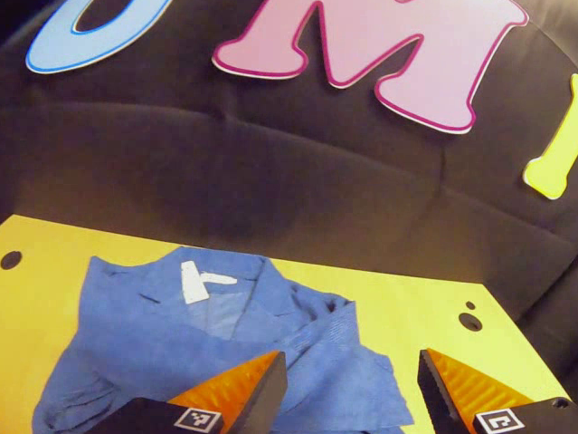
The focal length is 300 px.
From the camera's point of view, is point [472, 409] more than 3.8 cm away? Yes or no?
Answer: Yes.
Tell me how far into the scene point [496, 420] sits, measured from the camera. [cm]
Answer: 4.4 cm.
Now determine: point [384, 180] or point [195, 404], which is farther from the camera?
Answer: Point [384, 180].
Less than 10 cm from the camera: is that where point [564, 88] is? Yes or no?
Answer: No.
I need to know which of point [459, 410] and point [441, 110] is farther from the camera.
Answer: Point [441, 110].
